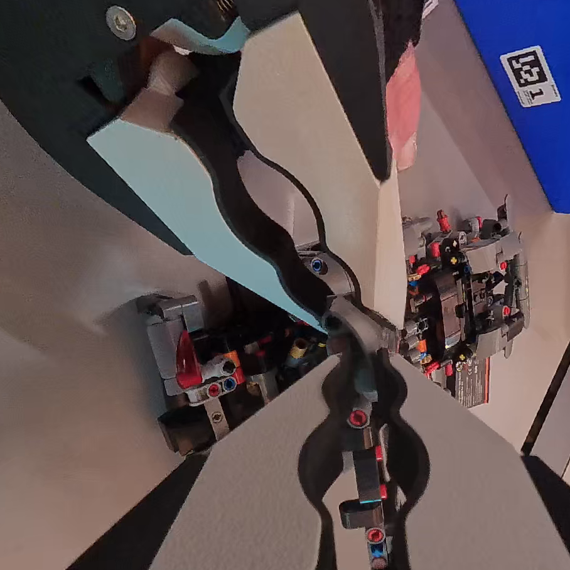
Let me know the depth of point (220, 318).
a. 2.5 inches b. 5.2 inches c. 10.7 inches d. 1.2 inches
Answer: c. 10.7 inches
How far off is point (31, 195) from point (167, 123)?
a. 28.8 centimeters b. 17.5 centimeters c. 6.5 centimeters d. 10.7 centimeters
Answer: d. 10.7 centimeters
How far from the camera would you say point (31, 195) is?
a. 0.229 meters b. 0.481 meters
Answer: a. 0.229 meters
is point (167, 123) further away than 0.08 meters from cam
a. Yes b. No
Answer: a. Yes
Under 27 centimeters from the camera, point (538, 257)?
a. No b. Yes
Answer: a. No
